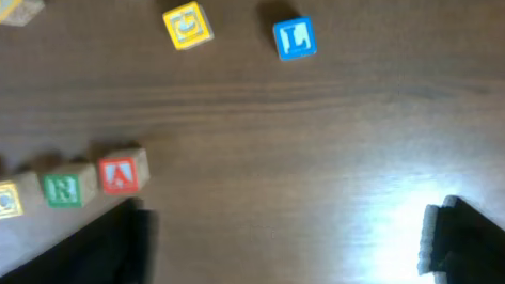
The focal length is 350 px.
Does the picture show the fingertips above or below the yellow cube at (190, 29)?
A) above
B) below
B
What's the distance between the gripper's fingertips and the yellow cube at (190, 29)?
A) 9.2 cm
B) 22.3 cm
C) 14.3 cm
B
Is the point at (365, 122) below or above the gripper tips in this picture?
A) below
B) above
B
